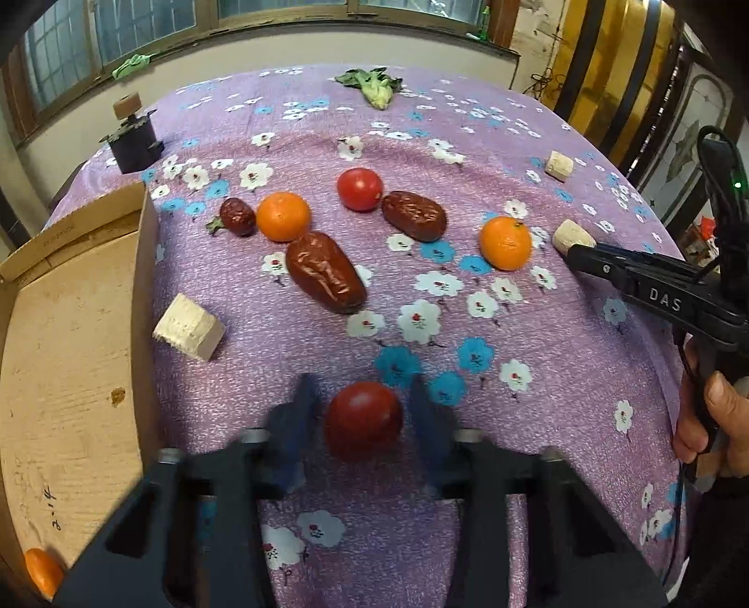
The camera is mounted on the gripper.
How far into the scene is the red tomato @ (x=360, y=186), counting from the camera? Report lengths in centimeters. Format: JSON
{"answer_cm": 17.3}
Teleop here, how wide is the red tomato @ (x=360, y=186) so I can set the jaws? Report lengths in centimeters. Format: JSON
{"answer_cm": 3.0}
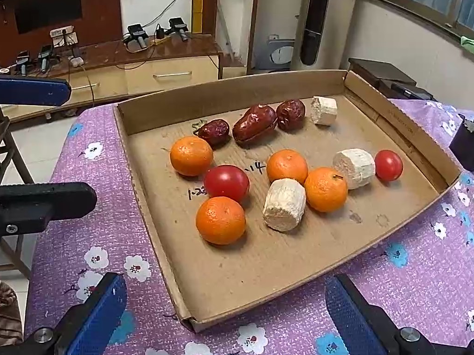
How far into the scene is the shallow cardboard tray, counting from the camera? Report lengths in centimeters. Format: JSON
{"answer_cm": 18.0}
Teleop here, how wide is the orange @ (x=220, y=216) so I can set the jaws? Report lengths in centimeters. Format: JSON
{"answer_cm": 3.2}
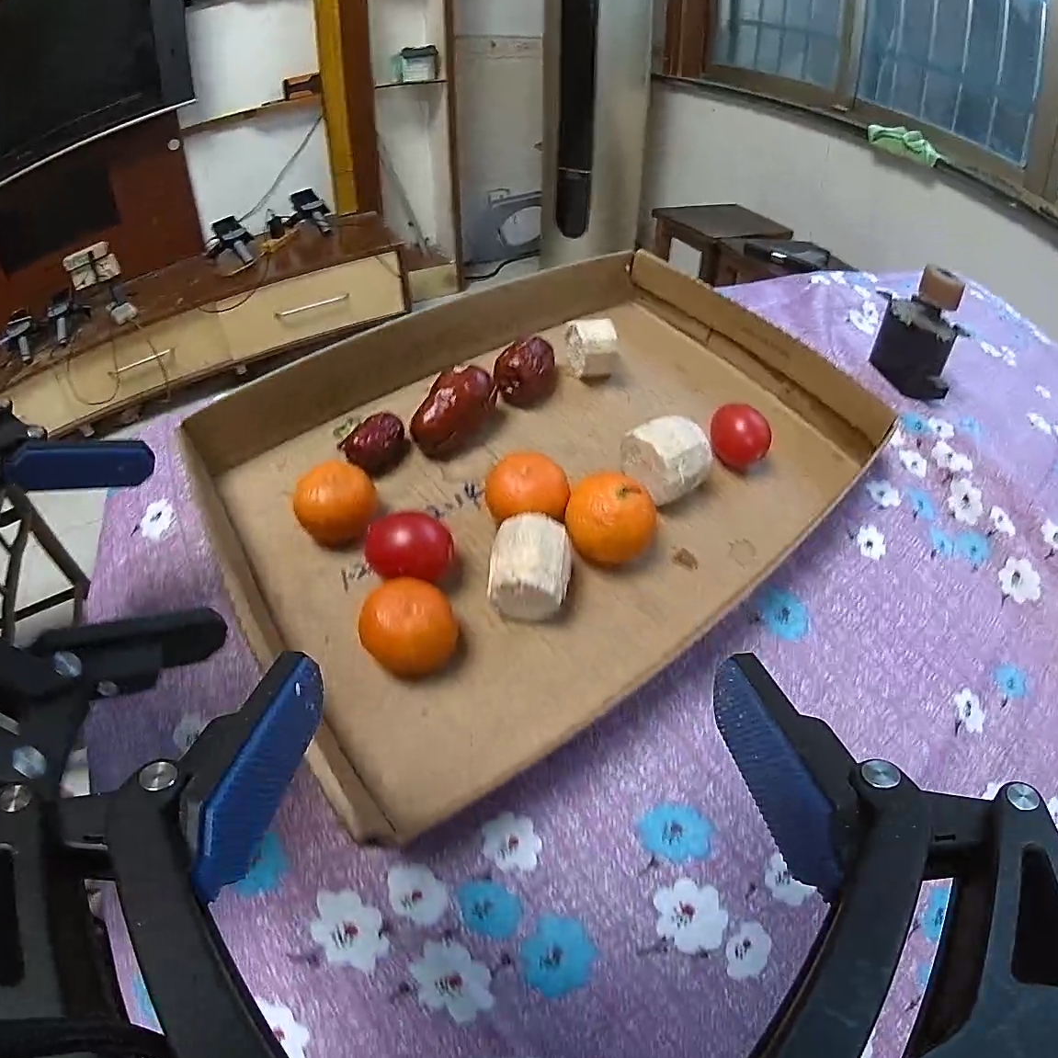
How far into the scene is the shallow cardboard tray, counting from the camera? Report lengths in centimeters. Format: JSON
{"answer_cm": 17.2}
